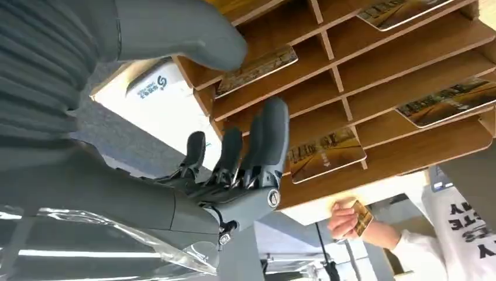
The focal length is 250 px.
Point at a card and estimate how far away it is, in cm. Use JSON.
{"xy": [331, 152], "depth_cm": 17.8}
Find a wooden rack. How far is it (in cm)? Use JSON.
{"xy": [364, 69], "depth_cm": 18.1}
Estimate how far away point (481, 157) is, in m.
0.35
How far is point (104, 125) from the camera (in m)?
1.23
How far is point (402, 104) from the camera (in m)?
0.18
